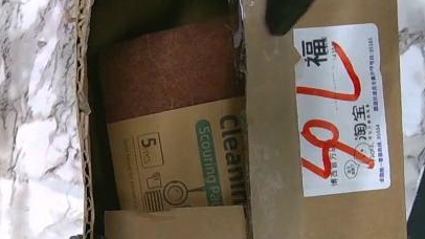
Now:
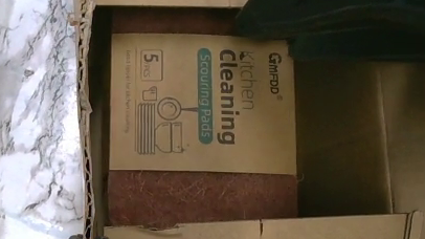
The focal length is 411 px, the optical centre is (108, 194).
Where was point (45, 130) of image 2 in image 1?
[60, 97]
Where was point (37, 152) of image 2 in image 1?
[53, 119]
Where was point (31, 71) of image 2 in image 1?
[44, 42]
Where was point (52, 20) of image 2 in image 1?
out of view
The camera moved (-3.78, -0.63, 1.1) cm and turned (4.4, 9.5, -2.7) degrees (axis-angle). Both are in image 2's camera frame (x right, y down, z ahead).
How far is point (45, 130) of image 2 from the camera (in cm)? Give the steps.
Same point in image 1: (60, 97)
Lens distortion: small
Without the rotation = (60, 97) rotated by (-4.4, -9.5, 2.7) degrees = (-6, 123)
Shift in x = -6 - 45 = -51 px
Pixels from centre = -6 - 108 = -114 px
Depth = (focal length · move right - pixels from centre · move ahead) / shift = (411 · (-3.78) - (-114) · 1.1) / (-51) = (-1553.58 - (-125.4)) / (-51) = -1428.18 / (-51) = 28.0 cm
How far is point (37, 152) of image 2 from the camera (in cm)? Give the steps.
Same point in image 1: (53, 119)
Lens distortion: small
Without the rotation = (53, 119) rotated by (-4.4, -9.5, 2.7) degrees = (-15, 145)
Shift in x = -15 - 37 = -52 px
Pixels from centre = -15 - 108 = -123 px
Depth = (focal length · move right - pixels from centre · move ahead) / shift = (411 · (-3.78) - (-123) · 1.1) / (-52) = (-1553.58 - (-135.3)) / (-52) = -1418.28 / (-52) = 27.3 cm
